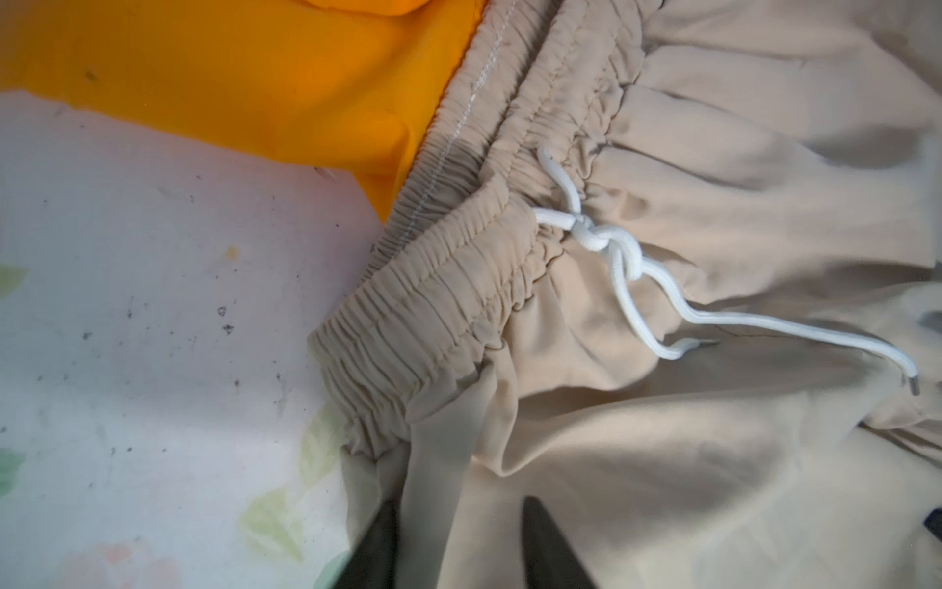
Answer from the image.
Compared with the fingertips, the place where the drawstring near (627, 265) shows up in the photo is higher.
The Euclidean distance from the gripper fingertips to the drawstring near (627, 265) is 10.6 centimetres.
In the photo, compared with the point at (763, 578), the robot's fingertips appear higher.
